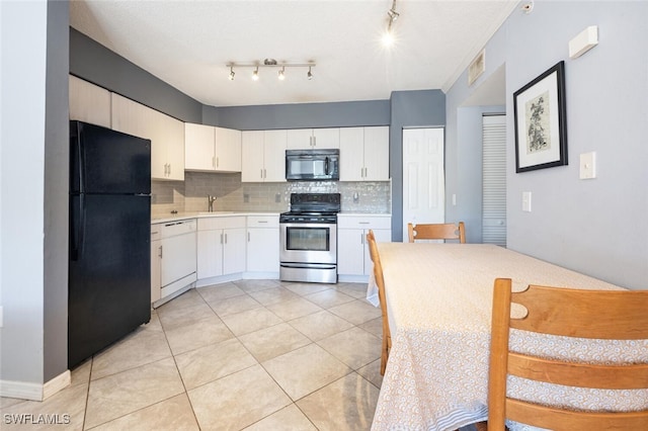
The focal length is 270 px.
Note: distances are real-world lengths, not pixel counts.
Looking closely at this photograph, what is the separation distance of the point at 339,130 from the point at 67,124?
2900 millimetres

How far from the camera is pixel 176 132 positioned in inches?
132

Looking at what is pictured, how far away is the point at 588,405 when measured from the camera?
0.65 metres

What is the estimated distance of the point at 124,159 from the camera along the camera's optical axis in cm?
203

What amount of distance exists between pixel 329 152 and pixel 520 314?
3.23 meters

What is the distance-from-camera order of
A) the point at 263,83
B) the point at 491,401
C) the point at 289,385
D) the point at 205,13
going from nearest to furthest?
the point at 491,401
the point at 289,385
the point at 205,13
the point at 263,83

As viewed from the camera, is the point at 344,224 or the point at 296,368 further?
the point at 344,224

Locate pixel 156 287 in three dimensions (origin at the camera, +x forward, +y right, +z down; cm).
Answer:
(269, -168, 73)

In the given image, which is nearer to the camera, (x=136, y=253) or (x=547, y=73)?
(x=547, y=73)

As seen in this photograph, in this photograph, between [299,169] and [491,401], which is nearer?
[491,401]

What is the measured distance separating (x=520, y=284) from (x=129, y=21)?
306 centimetres

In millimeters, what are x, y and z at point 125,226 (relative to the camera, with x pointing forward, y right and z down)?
(2070, -1537, 82)

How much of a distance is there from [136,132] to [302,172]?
196 centimetres

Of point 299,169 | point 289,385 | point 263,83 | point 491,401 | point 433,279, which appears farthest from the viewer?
point 299,169

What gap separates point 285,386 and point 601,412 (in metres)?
1.42

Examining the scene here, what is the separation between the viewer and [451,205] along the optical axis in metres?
3.17

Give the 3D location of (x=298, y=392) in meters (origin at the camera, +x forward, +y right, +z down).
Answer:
(1.56, -0.15, 1.03)

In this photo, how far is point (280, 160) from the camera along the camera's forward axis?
392cm

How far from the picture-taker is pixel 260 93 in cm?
352

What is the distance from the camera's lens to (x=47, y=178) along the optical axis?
4.95ft

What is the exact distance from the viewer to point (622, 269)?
42.4 inches

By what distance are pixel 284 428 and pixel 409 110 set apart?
3406mm

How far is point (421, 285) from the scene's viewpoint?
1007 mm
